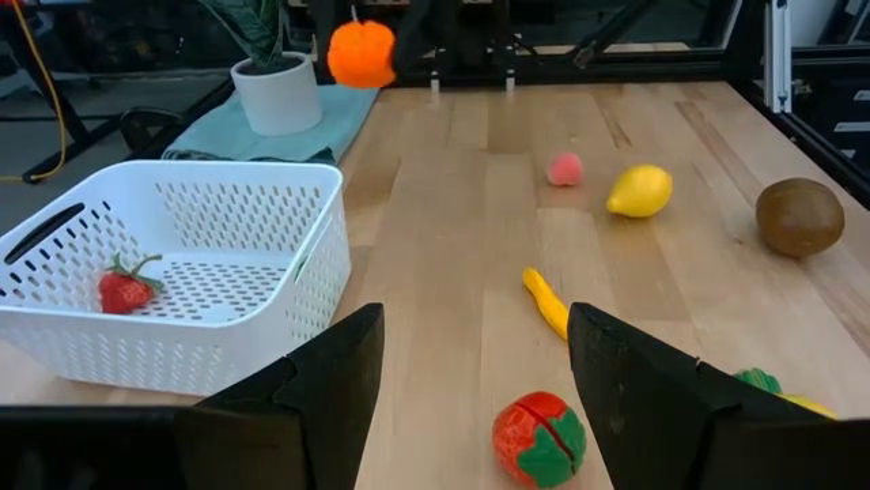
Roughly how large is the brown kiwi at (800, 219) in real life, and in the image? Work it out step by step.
Real size: about 5.8 cm
Edges: (787, 180), (812, 253)
Apparent size = sqrt((812 - 787)^2 + (253 - 180)^2) = 77 px
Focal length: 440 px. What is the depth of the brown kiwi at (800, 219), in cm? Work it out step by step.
Distance = focal length * real size / apparent size = 440 * 5.8 / 77 = 33.1 cm
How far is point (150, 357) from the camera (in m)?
0.238
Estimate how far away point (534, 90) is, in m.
0.613
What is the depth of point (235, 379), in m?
0.243
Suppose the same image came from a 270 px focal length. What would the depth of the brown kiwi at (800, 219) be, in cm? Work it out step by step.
Distance = focal length * real size / apparent size = 270 * 5.8 / 77 = 20.3 cm
